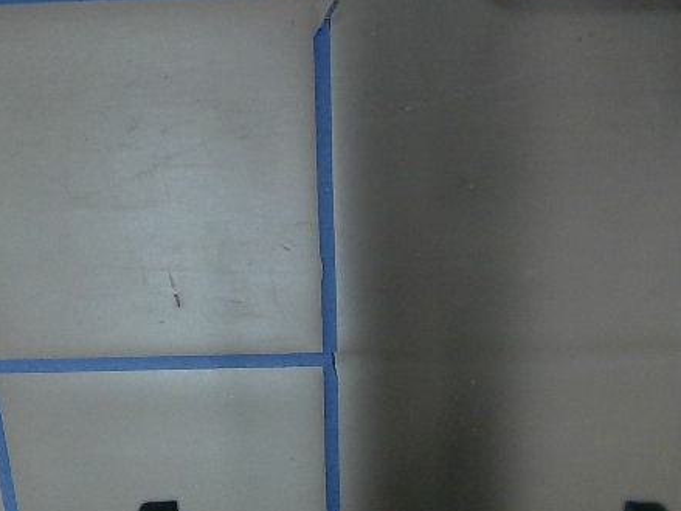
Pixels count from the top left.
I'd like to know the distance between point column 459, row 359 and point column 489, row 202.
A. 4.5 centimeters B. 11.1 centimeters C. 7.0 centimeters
B
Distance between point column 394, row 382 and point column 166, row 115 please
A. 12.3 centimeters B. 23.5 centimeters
B
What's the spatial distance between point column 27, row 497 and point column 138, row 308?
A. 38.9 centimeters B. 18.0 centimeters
B
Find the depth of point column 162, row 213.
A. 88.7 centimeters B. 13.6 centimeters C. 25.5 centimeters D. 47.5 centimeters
D
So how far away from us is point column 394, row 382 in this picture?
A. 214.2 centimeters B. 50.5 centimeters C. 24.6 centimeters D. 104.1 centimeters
B
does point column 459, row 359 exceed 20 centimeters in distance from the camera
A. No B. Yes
B
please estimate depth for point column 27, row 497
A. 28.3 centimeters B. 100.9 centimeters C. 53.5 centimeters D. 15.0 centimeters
C
